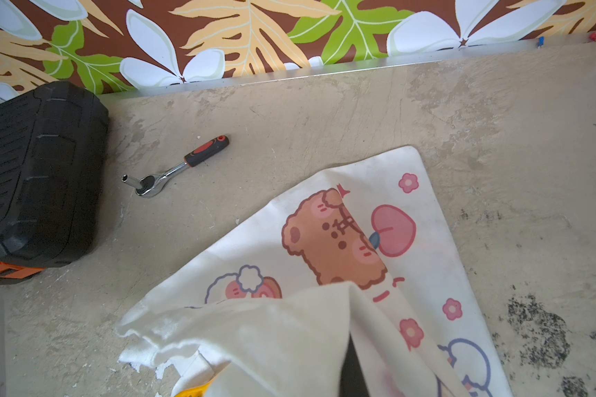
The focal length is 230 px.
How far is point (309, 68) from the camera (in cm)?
40.8
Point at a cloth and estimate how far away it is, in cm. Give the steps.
Location: (356, 226)
Endpoints: (178, 382), (465, 274)
Size in the image = sqrt((465 - 178)^2 + (382 - 274)^2) = 307 px
Real size: about 31.1 cm
Distance = focal length * real size / size in the image = 230 * 31.1 / 307 = 23.3 cm
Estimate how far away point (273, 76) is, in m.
0.41
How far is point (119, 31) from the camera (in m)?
0.38
